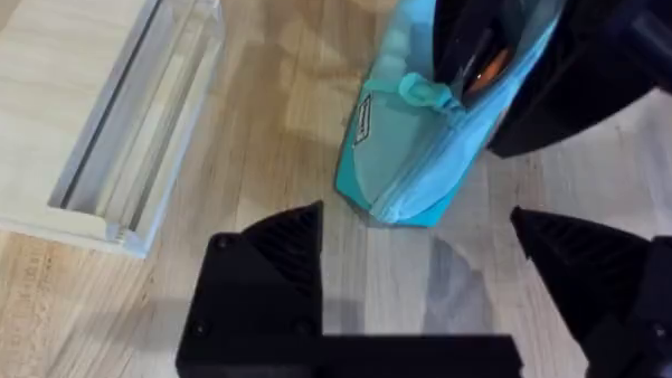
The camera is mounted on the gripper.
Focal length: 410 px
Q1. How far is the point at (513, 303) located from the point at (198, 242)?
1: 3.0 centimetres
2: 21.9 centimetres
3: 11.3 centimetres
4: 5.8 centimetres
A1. 2

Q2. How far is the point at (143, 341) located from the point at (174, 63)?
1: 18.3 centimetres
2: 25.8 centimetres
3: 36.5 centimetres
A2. 1

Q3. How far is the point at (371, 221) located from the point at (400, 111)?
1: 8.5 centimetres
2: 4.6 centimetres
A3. 1

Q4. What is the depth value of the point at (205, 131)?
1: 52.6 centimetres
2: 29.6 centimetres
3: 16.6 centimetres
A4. 2

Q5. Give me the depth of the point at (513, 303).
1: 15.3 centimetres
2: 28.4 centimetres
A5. 2

